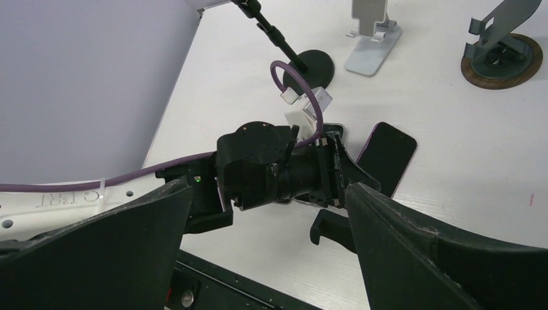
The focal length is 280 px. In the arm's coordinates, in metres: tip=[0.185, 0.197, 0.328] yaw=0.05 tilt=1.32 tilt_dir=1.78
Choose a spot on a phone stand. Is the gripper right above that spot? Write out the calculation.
Phone stand: at (501, 61)
Spot straight below the gripper: (338, 221)
Error right in the image ≈ 0.202 m
Error up in the image ≈ 0.242 m
Image right, in the arm's axes = (cos(yaw), sin(yaw)) = (cos(0.05), sin(0.05)) = (0.999, 0.050)
Image up, in the arm's axes = (-sin(yaw), cos(yaw)) = (-0.050, 0.999)
Move = error right * image right + error up * image up = 0.202 * (0.999, 0.050) + 0.242 * (-0.050, 0.999) = (0.190, 0.252) m
Target = tip + move = (0.185, 0.197) + (0.190, 0.252) = (0.375, 0.449) m
Length of the move = sqrt(0.190^2 + 0.252^2) = 0.316 m
Lined up (within 0.02 m)? 0.316 >= 0.02, so no
